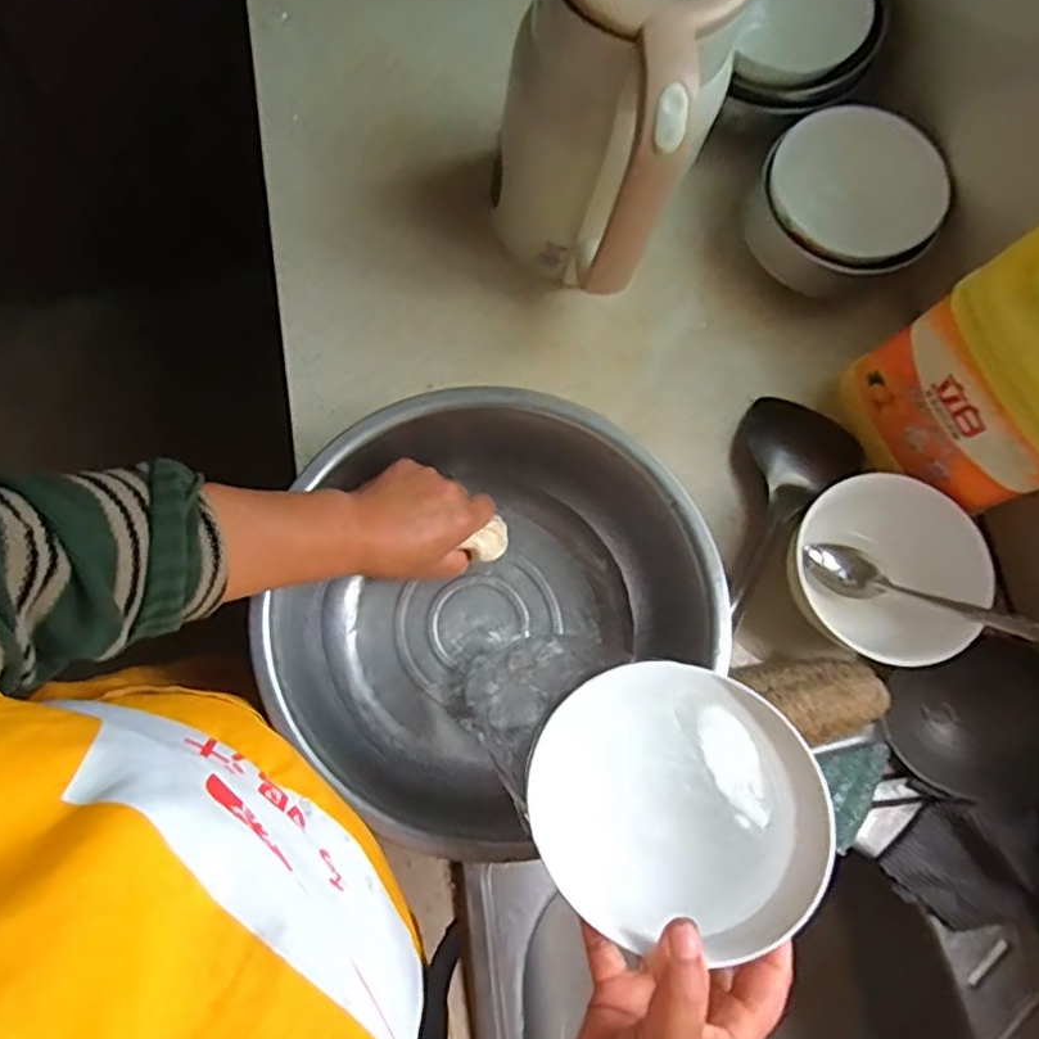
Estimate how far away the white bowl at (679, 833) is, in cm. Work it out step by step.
Edges: (527, 814), (834, 814)
Real size ≈ 15.6 cm
Size in the image = 834 − 527 = 307 px
Focal length ≈ 720 px
Distance = focal length × real size / size in the image = 720 × 15.6 / 307 = 36.6 cm
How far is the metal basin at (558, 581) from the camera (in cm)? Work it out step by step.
Edges: (312, 766), (641, 446)
Real size ≈ 33.4 cm
Size in the image = √((641 − 312)² + (766 − 446)²) = 459 px
Distance = focal length × real size / size in the image = 720 × 33.4 / 459 = 52.4 cm
